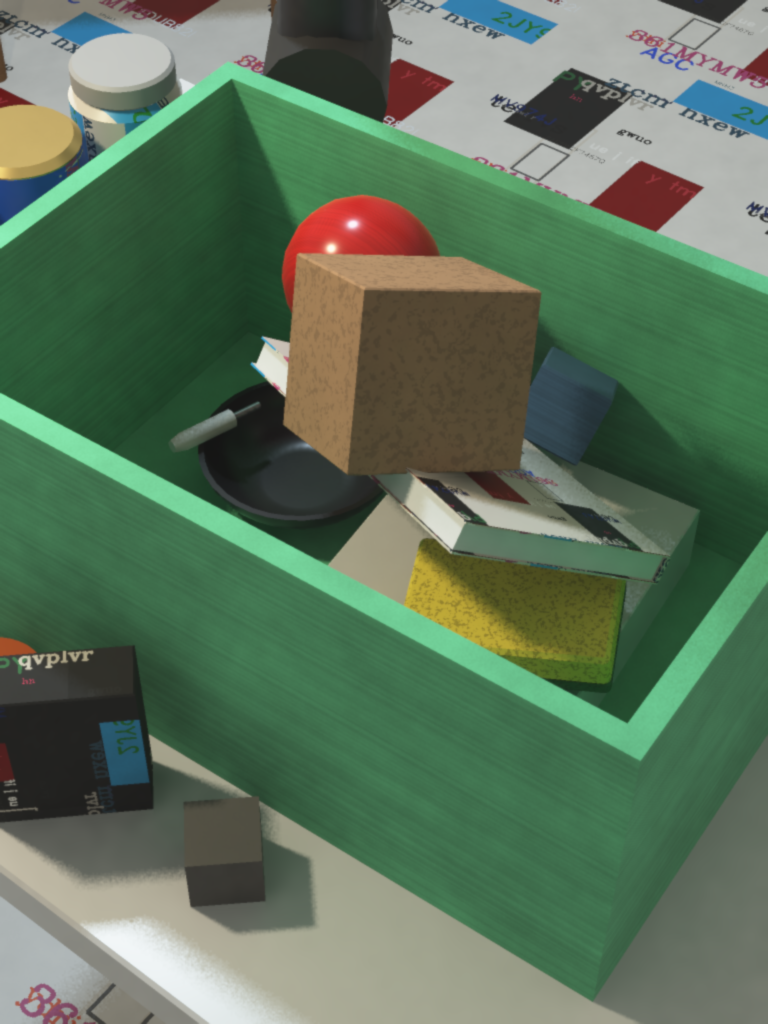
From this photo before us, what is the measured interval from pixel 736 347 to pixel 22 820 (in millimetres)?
384

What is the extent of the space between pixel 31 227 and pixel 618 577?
30.8 centimetres

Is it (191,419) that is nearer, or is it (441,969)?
(441,969)

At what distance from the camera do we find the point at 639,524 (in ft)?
2.709

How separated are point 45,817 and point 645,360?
348 mm

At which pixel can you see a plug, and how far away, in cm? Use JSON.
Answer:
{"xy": [209, 428], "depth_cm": 87.4}

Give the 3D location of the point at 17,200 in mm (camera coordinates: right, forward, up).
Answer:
(-192, 900, 163)

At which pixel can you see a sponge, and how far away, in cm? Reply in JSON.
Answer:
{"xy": [524, 613], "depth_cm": 74.5}

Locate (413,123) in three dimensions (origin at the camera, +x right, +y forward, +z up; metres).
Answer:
(0.038, 2.200, 0.498)

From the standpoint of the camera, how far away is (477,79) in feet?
7.449

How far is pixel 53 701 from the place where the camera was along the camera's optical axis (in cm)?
70.1

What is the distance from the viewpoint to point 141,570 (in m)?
0.700

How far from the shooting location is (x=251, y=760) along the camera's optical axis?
74.8 cm

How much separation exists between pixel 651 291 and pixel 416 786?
0.260 meters

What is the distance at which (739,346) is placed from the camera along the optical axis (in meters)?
0.775

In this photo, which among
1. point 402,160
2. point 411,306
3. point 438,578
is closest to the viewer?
point 411,306

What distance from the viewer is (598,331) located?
2.694 feet

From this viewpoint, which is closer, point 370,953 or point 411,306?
point 411,306

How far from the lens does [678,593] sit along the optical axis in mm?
850
